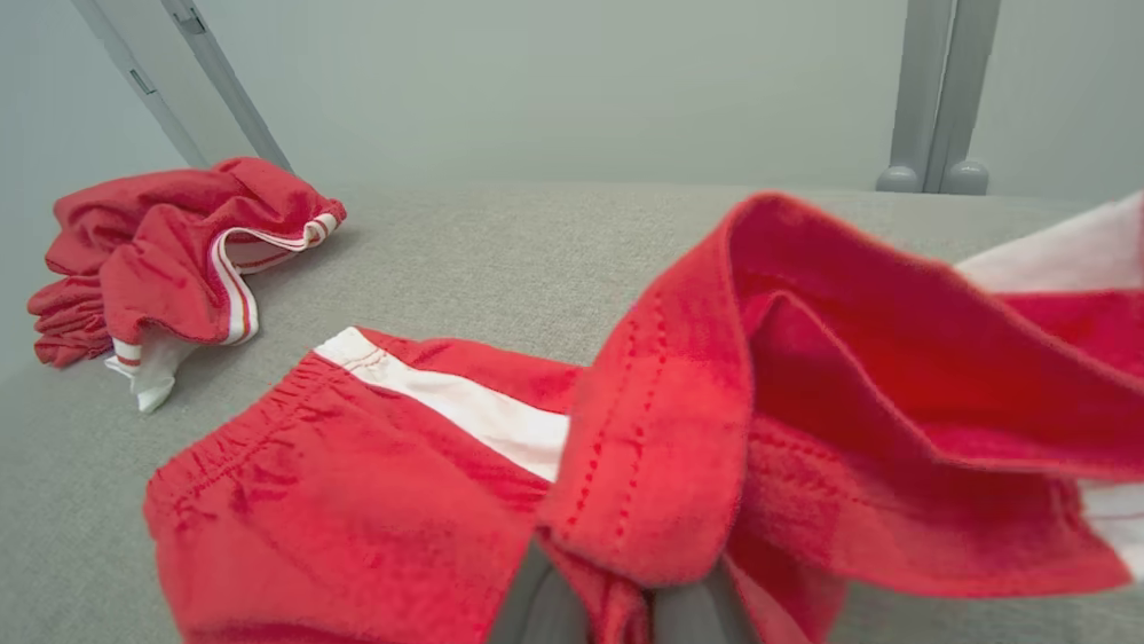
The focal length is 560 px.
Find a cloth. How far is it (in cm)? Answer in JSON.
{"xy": [171, 232], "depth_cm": 31.2}
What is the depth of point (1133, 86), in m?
0.418
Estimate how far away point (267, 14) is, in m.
0.670
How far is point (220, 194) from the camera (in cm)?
34.3
